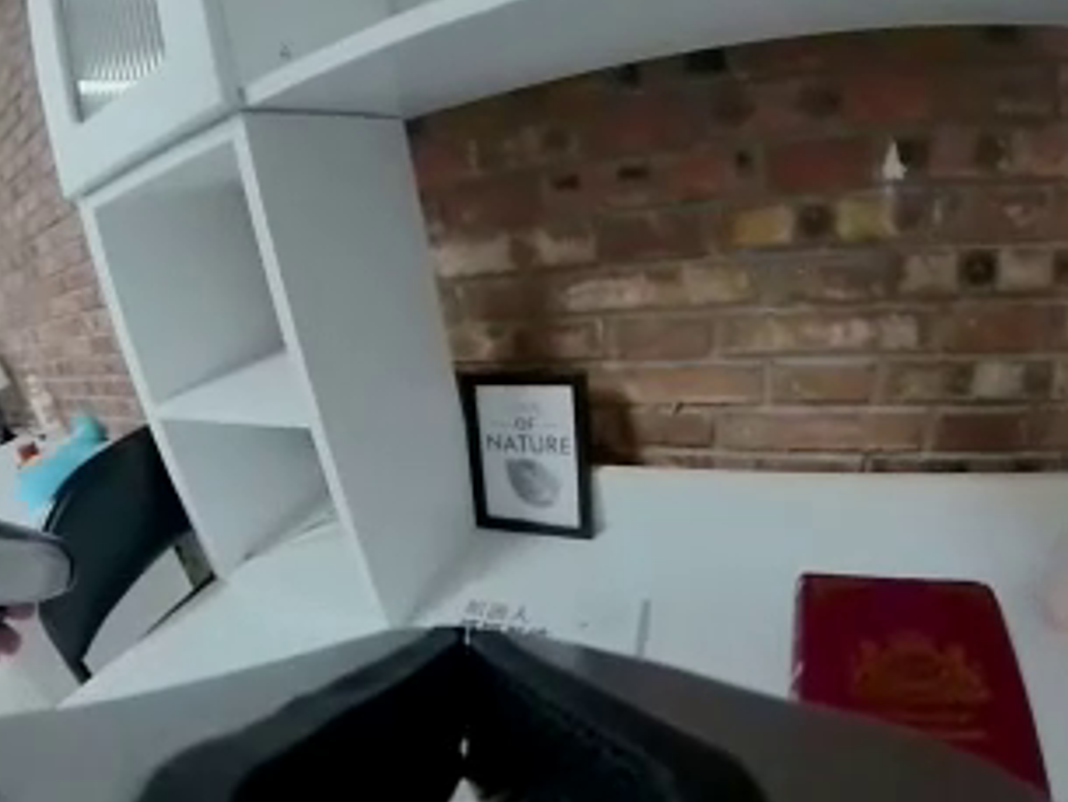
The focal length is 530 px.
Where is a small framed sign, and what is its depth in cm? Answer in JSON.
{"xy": [523, 422], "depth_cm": 61.9}
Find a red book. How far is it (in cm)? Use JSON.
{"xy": [905, 653], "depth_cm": 30.5}
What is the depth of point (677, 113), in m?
0.487
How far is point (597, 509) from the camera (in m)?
0.615
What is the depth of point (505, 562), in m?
0.600
